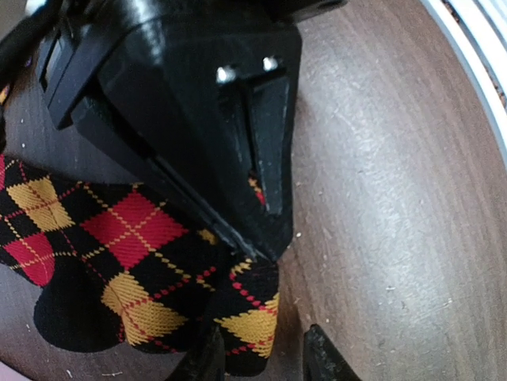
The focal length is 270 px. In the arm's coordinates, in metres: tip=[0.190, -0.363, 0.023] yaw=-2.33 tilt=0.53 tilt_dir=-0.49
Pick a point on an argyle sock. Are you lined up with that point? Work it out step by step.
Argyle sock: at (125, 269)
Where the gripper would land: (263, 336)
Gap right in the picture ~ -0.060 m
Gap up in the picture ~ 0.023 m
Picture right, in the arm's axes = (cos(yaw), sin(yaw)) = (cos(-2.33), sin(-2.33)) = (-0.688, -0.725)
Picture up, in the arm's axes = (-sin(yaw), cos(yaw)) = (0.725, -0.688)
Move = gap right * picture right + gap up * picture up = -0.060 * (-0.688, -0.725) + 0.023 * (0.725, -0.688) = (0.058, 0.028) m
Goal = tip + move = (0.190, -0.363) + (0.058, 0.028) = (0.248, -0.335) m
Distance to move = sqrt(0.058**2 + 0.028**2) = 0.064 m
Lined up (within 0.02 m)? 0.064 >= 0.02, so no
